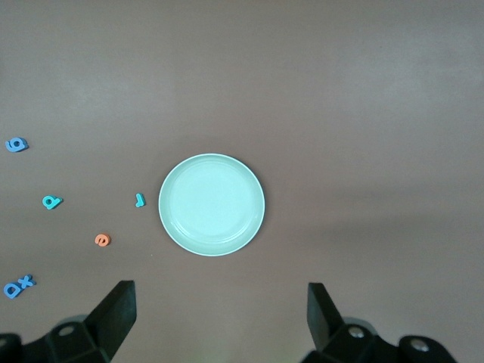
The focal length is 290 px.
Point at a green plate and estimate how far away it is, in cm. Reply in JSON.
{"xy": [212, 205], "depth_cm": 57.0}
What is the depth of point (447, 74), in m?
0.533
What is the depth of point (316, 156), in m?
0.559
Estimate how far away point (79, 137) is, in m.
0.552
